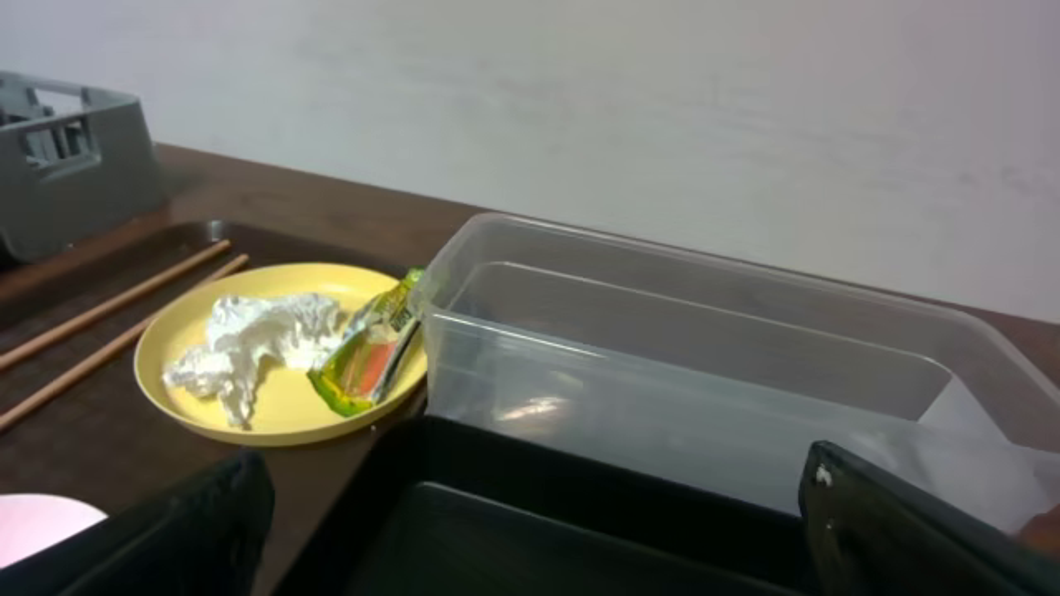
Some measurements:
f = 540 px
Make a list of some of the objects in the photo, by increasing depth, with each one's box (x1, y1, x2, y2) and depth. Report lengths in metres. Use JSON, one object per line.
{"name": "black tray", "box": [278, 417, 817, 596], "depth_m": 0.275}
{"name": "dark brown tray", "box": [0, 222, 402, 594], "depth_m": 0.281}
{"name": "wooden chopstick", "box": [0, 255, 248, 434], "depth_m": 0.301}
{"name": "yellow plate", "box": [134, 263, 427, 445], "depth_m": 0.317}
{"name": "wooden chopstick", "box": [0, 240, 230, 371], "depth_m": 0.339}
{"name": "green snack wrapper", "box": [306, 268, 422, 417], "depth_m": 0.339}
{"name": "crumpled white plastic", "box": [162, 293, 341, 427], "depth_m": 0.354}
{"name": "clear plastic container", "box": [414, 215, 1060, 531], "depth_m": 0.369}
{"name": "gray plastic basket", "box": [0, 71, 164, 262], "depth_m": 0.453}

